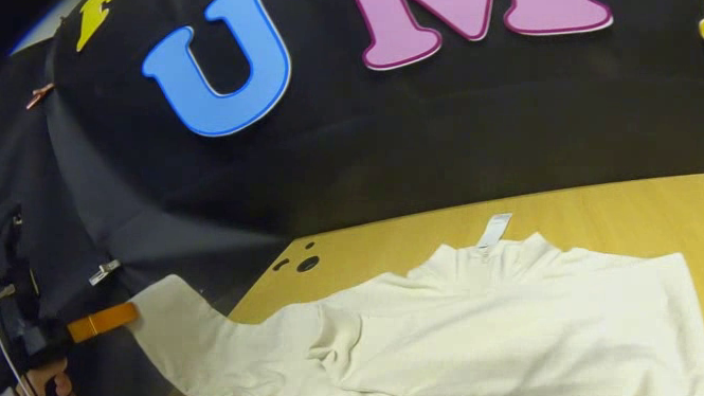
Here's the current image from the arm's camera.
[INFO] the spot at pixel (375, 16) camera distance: 44 centimetres
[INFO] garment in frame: yes
